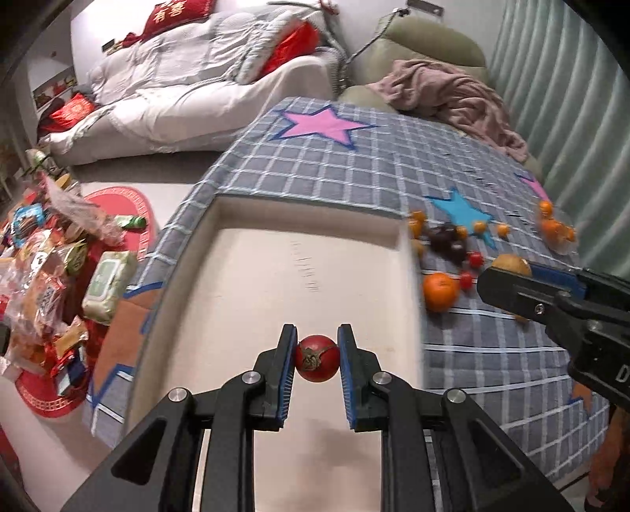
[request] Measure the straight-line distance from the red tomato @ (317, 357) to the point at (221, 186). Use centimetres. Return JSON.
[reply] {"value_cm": 27.7}
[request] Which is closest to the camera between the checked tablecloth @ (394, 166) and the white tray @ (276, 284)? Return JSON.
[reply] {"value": "white tray"}
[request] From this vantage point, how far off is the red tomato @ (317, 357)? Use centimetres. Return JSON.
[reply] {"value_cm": 10.1}
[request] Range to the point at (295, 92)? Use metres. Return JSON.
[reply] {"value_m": 0.747}
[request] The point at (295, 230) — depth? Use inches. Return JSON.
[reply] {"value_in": 10.1}
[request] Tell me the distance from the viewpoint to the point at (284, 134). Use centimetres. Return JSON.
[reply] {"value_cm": 39.2}
